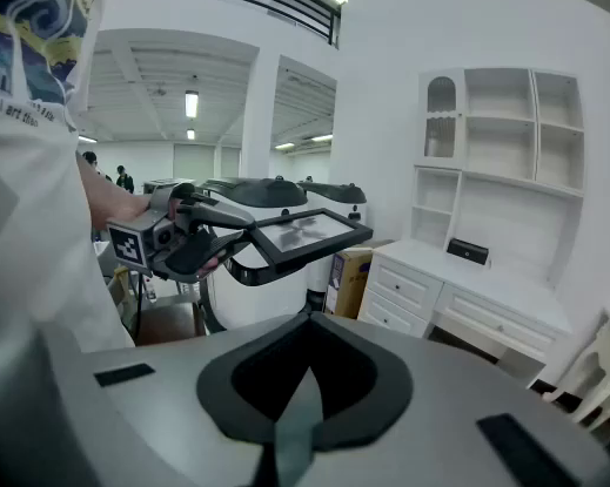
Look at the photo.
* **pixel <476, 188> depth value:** 0.81 m
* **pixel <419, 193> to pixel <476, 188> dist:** 0.39 m
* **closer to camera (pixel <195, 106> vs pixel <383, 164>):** pixel <383, 164>
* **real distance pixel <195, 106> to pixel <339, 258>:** 3.54 m
